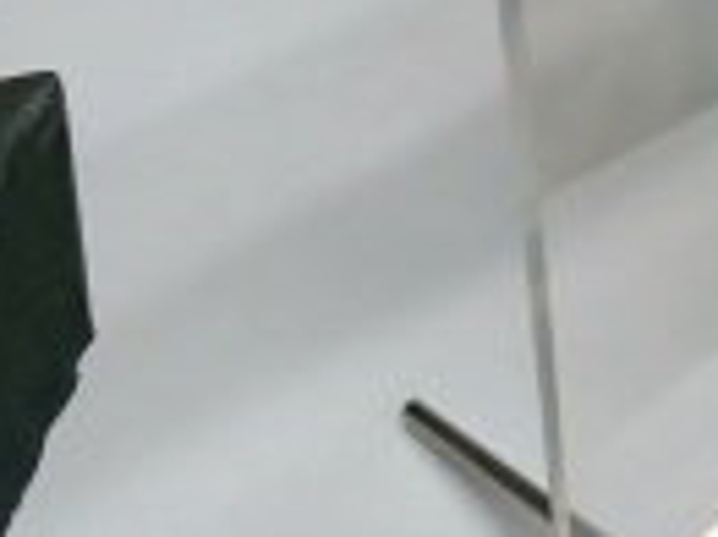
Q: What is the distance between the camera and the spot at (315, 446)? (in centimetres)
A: around 27.8 cm
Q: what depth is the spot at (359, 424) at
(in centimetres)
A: around 28.2 cm
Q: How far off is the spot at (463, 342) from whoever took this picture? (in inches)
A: around 11.8 in
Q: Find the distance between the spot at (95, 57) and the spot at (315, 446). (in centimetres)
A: around 18.2 cm
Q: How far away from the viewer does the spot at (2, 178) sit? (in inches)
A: around 3.5 in
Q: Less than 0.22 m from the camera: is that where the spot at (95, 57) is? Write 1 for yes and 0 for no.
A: 0
